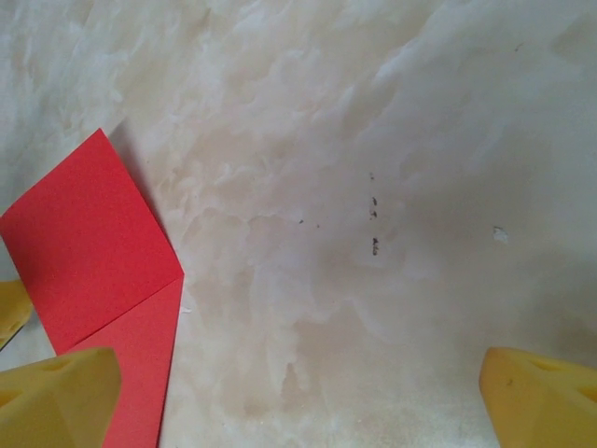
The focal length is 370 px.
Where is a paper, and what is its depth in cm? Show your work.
Position in the image: (98, 266)
Edge pixels: (49, 173), (164, 398)
Size in pixels = √((164 − 49)² + (398 − 173)²) = 253 px
Physical size ≈ 15.0 cm
Depth = focal length × physical size ÷ size in pixels = 370 × 15.0 ÷ 253 = 21.9 cm
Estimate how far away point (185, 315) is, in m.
0.187
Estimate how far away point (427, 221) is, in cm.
12.2
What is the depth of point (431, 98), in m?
0.124
